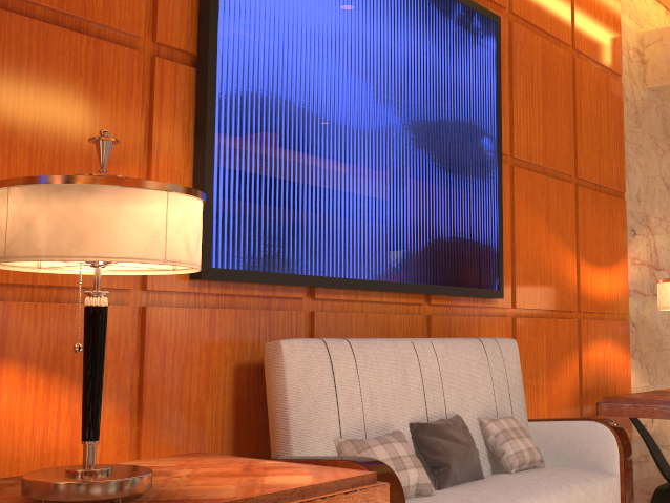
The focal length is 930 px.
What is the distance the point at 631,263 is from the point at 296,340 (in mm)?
3733

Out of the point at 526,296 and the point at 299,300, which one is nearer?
the point at 299,300

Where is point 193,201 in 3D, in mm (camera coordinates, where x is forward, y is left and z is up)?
(2060, 308, 111)

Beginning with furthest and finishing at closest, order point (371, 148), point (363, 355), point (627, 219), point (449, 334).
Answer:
1. point (627, 219)
2. point (449, 334)
3. point (371, 148)
4. point (363, 355)

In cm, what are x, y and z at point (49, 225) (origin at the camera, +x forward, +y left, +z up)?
(190, 57, 5)

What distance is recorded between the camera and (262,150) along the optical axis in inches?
130

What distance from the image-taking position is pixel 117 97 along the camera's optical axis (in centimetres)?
289

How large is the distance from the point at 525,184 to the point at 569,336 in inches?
38.0

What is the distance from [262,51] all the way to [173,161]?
1.84 ft

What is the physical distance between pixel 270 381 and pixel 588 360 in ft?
9.63

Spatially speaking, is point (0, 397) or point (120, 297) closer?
point (0, 397)

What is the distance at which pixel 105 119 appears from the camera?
2.86 m

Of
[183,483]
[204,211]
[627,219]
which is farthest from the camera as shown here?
[627,219]

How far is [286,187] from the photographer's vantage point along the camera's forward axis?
3.39m

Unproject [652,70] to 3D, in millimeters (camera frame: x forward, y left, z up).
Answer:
(6564, -2303, 1309)

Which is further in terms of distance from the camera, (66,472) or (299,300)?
(299,300)

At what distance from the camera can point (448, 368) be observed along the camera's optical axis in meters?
3.75

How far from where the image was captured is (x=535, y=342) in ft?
16.2

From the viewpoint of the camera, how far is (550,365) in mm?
5071

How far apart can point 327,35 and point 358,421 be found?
148 cm

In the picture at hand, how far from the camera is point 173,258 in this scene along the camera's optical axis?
199 cm

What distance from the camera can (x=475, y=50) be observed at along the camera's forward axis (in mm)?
4502

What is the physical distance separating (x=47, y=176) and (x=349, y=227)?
1875mm
